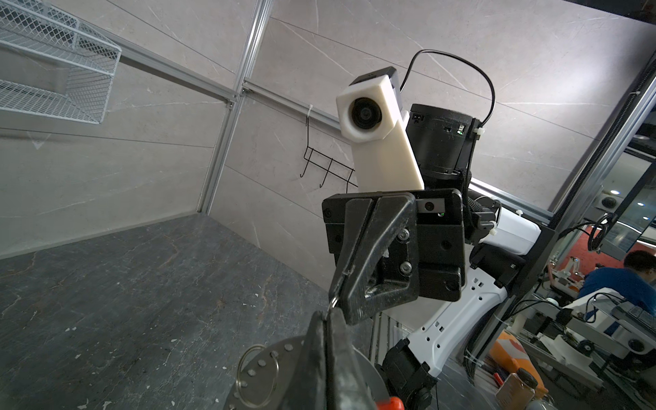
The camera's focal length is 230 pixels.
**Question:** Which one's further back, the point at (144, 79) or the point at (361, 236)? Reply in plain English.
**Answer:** The point at (144, 79), it's more distant.

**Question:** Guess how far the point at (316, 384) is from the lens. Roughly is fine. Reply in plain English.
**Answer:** It's roughly 60mm from the lens.

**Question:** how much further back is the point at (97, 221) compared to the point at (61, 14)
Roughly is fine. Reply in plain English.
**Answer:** Close to 197mm.

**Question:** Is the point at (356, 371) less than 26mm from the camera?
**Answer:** no

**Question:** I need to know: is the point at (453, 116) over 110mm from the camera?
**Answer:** yes

